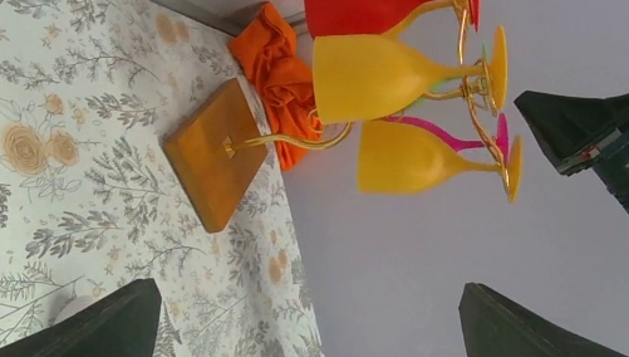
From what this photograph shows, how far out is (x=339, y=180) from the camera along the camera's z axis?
94.2 cm

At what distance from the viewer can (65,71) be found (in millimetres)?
487

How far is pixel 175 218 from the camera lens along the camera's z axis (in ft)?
1.927

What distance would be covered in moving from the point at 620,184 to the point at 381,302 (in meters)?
0.488

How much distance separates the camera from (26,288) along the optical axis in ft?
1.279

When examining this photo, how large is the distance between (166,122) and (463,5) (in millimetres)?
345

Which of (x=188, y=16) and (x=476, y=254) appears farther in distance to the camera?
(x=476, y=254)

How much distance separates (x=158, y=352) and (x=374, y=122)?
0.311 meters

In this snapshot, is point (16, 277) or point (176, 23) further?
point (176, 23)

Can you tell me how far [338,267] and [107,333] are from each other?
855 mm

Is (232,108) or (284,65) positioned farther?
(284,65)

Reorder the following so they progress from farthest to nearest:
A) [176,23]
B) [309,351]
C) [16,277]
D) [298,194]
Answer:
1. [298,194]
2. [309,351]
3. [176,23]
4. [16,277]

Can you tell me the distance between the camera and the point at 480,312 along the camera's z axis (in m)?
0.130

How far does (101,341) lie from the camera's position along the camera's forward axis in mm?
107

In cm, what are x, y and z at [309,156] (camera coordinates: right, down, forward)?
(-0.9, -3.7, 96.0)

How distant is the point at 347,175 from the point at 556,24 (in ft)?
1.311

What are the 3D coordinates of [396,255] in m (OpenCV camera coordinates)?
(0.140, 0.133, 0.917)

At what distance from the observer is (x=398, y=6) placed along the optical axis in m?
0.575

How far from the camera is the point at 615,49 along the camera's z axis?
80.4 centimetres

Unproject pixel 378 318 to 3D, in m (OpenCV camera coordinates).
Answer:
(0.113, 0.247, 0.933)

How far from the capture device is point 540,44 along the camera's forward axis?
2.742ft

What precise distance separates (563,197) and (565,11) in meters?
0.280

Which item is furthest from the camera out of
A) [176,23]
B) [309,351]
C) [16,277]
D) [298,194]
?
[298,194]
